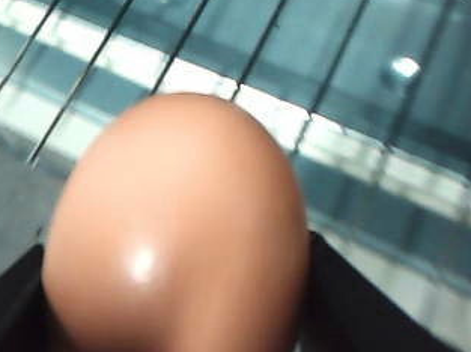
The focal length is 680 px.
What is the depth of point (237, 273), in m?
0.09
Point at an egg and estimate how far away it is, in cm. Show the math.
Location: (178, 245)
Edge pixels: (42, 275), (306, 275)
Apparent size = 306 - 42 = 264 px
Physical size ≈ 3.9 cm
Depth = focal length * physical size / apparent size = 680 * 3.9 / 264 = 10.0 cm
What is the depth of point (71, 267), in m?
0.10
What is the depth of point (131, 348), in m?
0.09
